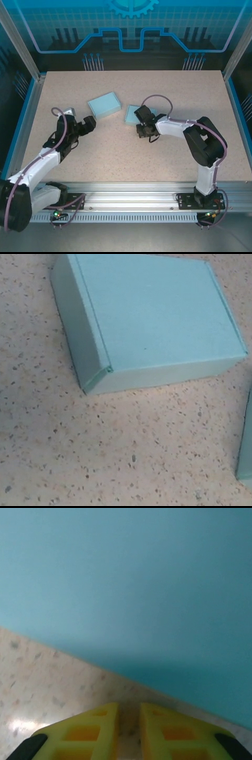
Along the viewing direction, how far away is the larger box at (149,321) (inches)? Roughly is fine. The camera sees the larger box at (149,321) at a depth of 10 inches.
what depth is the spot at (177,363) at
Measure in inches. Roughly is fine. In this image, the depth of the spot at (177,363) is roughly 10 inches.
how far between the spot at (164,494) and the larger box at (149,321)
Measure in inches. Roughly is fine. The Euclidean distance from the spot at (164,494) to the larger box at (149,321) measures 5 inches.
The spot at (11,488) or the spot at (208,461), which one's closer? Comparing the spot at (208,461) and the spot at (11,488), the smaller distance from the camera belongs to the spot at (11,488).
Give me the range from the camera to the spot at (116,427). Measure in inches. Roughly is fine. The estimated depth of the spot at (116,427) from the camera is 10 inches.
